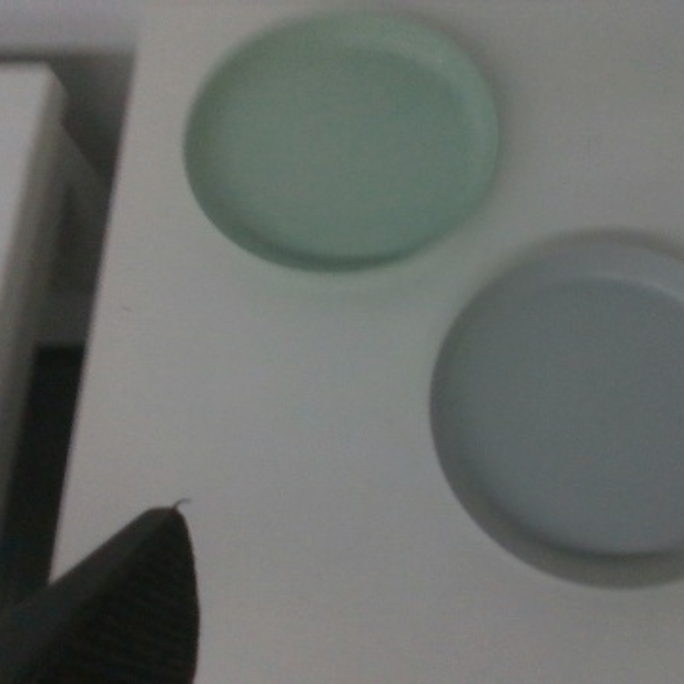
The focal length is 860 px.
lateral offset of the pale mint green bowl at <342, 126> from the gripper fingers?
Left 5.5 centimetres.
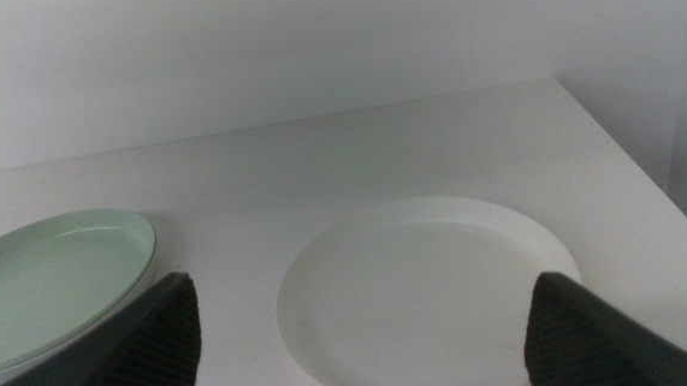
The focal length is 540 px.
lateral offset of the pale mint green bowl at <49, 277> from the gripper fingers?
Left 24.0 centimetres.
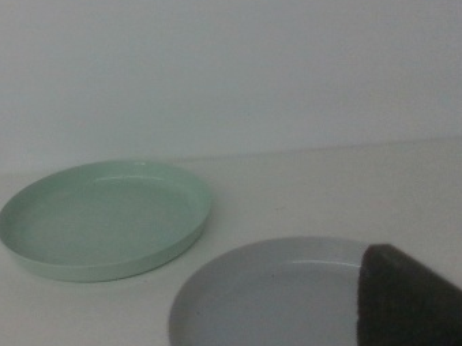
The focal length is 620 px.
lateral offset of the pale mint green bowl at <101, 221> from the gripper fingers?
Left 4.9 centimetres.
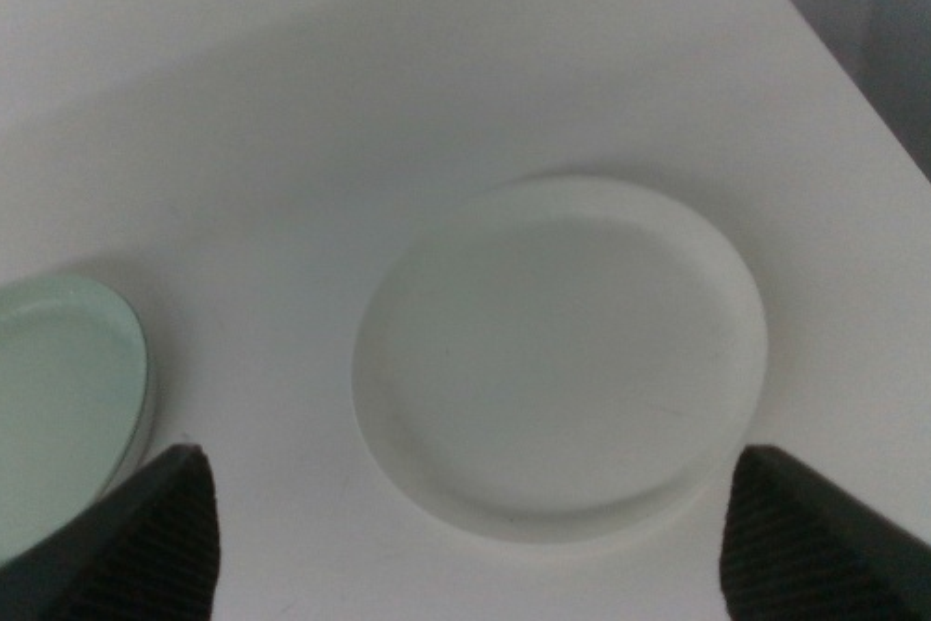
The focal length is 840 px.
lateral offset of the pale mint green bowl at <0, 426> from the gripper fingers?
Left 23.7 centimetres.
